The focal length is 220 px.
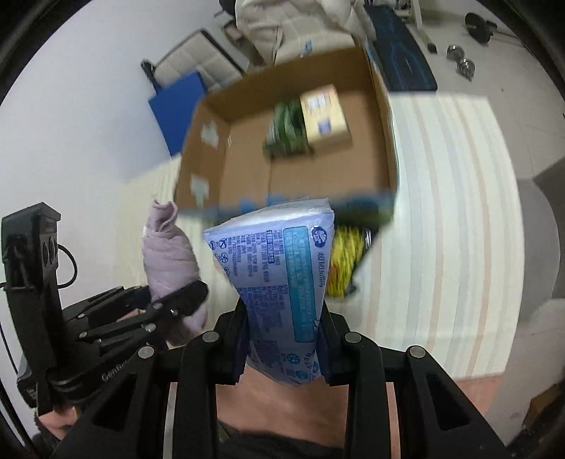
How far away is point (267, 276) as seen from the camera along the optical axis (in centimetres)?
8.7

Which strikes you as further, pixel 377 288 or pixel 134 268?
pixel 134 268

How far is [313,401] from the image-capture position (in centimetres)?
28.0

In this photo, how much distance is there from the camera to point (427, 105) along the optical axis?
0.800 ft

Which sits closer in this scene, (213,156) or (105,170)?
(213,156)

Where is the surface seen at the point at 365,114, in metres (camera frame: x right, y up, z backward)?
(0.133, 0.199, -0.290)

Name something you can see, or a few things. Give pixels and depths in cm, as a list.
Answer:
- yellow-brown carton (325, 117): 28.6 cm
- green packet (286, 131): 31.8 cm

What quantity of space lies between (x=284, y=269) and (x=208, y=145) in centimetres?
37.4

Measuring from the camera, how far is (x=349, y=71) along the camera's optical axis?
28.2 cm

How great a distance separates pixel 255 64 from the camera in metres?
1.383

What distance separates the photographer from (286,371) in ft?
0.321

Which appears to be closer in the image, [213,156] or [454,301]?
[454,301]

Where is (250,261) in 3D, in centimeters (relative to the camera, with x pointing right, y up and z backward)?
(-1.3, -1.0, -8.8)

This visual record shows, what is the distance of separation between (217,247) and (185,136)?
95.9 cm

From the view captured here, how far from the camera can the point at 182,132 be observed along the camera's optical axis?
32.31 inches

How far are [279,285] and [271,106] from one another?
1.330ft

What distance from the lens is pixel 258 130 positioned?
38.6 cm

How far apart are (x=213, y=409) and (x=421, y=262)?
0.925 ft
